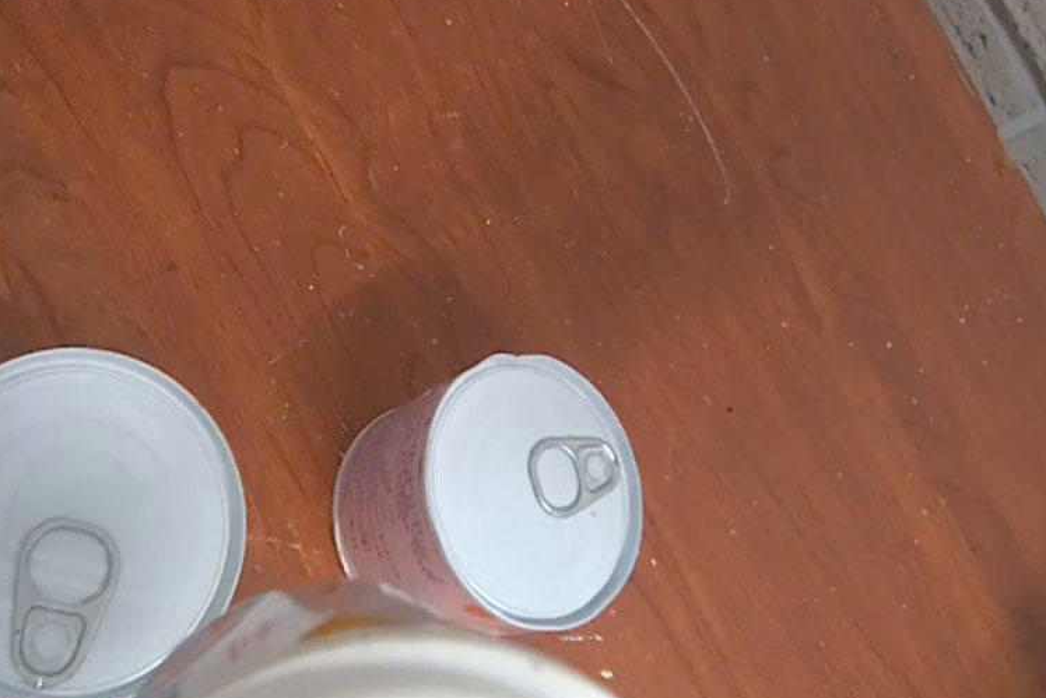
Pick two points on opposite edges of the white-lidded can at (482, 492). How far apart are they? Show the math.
Real span ~ 9.4 cm
Edges: (334, 492), (641, 492)
Apparent span = 641 - 334 = 307 px
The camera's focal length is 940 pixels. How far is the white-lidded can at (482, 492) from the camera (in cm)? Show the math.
Distance from the camera = focal length * real span / apparent span = 940 * 9.4 / 307 = 28.8 cm
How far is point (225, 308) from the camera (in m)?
0.307
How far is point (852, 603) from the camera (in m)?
0.408
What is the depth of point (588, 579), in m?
0.272
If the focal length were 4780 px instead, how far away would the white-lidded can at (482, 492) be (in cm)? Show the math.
Distance from the camera = focal length * real span / apparent span = 4780 * 9.4 / 307 = 146.4 cm
